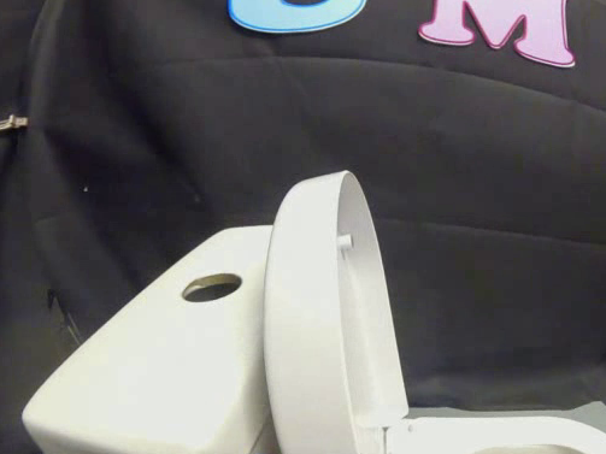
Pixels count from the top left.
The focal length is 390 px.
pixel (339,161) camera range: 82.0 centimetres
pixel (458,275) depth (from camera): 88.4 centimetres
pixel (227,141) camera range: 82.6 centimetres
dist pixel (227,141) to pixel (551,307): 95.7 centimetres
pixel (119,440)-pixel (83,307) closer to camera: pixel (119,440)
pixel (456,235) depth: 84.6 centimetres
